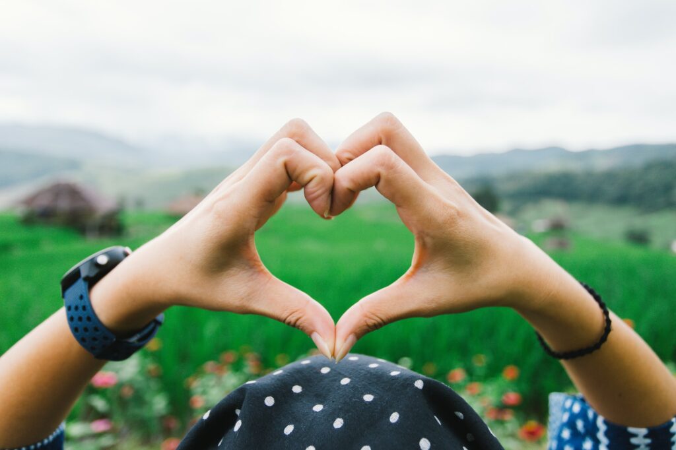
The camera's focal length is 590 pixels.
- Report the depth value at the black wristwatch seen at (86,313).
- ~0.328 m
